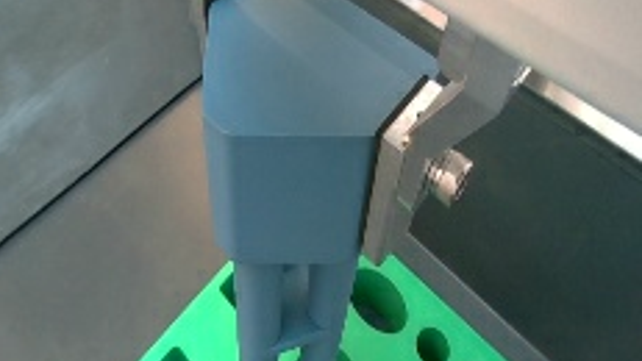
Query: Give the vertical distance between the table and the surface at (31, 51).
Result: 58 millimetres.
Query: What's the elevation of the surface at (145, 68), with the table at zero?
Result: 21 millimetres.
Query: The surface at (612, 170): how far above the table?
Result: 146 millimetres.
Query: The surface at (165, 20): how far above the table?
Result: 38 millimetres.
